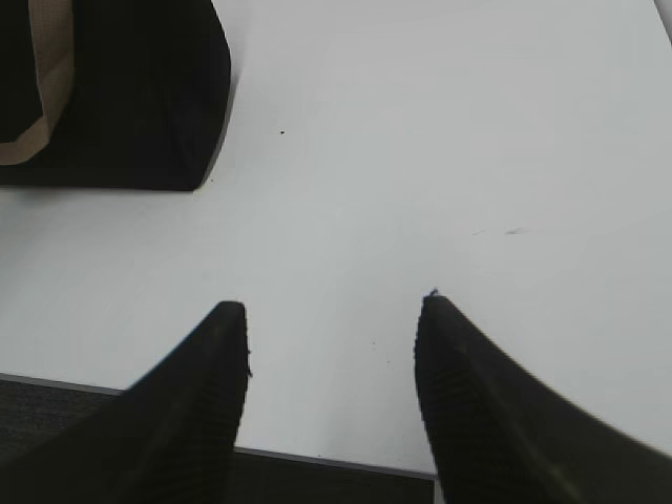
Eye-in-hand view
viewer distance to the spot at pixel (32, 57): 34.7 cm.
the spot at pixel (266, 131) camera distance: 46.3 cm.
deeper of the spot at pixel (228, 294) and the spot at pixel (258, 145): The spot at pixel (258, 145).
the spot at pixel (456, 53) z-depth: 51.7 cm.
